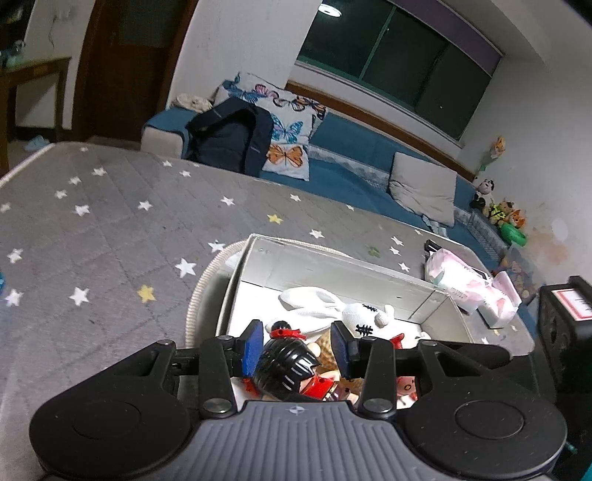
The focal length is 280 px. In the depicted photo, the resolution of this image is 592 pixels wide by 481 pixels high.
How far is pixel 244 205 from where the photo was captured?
0.428 m

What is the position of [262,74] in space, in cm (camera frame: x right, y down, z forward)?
(-24.0, -119.2, 148.8)

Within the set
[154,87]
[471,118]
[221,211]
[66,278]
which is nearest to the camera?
[66,278]

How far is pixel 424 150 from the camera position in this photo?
206.5cm

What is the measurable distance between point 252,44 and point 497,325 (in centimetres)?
188.5

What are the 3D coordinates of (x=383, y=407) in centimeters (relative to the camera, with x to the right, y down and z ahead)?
(2.1, 3.8, 5.9)

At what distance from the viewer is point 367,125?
1828mm

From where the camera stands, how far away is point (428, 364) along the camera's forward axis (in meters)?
0.077

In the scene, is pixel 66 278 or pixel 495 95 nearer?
pixel 66 278

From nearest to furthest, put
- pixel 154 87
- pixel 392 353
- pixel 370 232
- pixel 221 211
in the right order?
pixel 392 353
pixel 221 211
pixel 370 232
pixel 154 87

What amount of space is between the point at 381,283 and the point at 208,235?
0.736 ft

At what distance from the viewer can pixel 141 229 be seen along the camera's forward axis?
30.1 cm

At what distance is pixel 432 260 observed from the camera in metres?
0.470

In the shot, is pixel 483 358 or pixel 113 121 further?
pixel 113 121

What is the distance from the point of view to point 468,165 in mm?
2231

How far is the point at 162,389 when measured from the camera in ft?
0.205

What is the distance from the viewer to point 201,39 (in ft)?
4.088

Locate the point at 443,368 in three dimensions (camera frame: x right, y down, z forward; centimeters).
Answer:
(5.1, 3.9, 8.1)

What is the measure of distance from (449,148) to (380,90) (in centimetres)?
89.9

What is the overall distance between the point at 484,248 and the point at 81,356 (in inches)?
90.23

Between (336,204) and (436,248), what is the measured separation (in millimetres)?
253

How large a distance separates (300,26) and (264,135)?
96.9 cm

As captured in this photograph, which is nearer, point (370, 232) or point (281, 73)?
point (370, 232)
